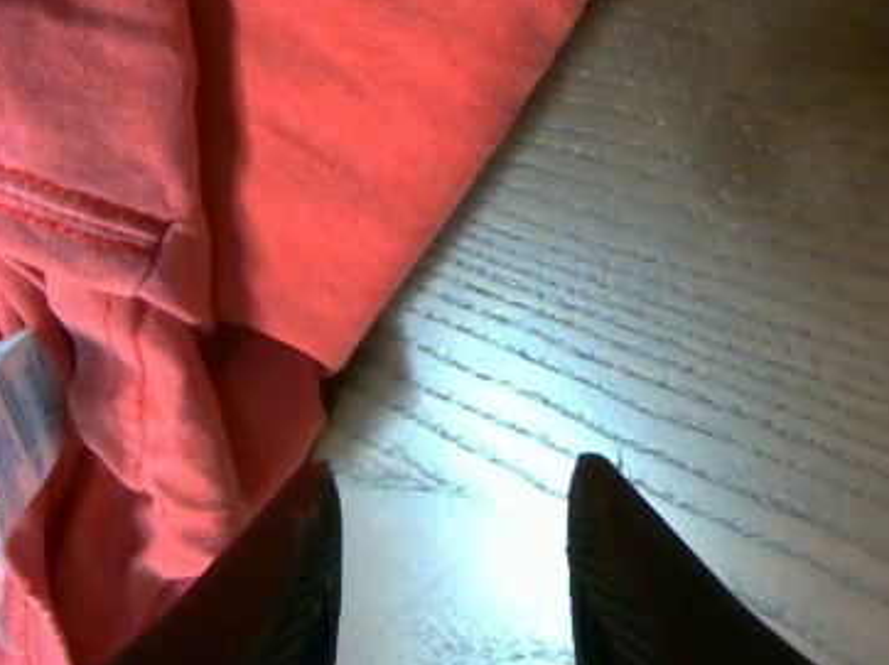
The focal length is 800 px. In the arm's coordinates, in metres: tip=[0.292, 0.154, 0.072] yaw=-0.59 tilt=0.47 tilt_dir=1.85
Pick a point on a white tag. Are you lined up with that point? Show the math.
White tag: at (1, 381)
Spot straight below the gripper: (593, 341)
Offset right in the image: about -0.108 m
Offset up in the image: about -0.005 m
Image right, in the arm's axes = (cos(yaw), sin(yaw)) = (cos(-0.59), sin(-0.59)) = (0.831, -0.556)
Image up, in the arm's axes = (-sin(yaw), cos(yaw)) = (0.556, 0.831)
Move = offset right * image right + offset up * image up = -0.108 * (0.831, -0.556) + (-0.005) * (0.556, 0.831) = (-0.093, 0.056) m
Target = tip + move = (0.292, 0.154) + (-0.093, 0.056) = (0.199, 0.210) m
Distance to move = sqrt((-0.093)^2 + 0.056^2) = 0.109 m
Lined up (within 0.02 m)? 0.109 >= 0.02, so no
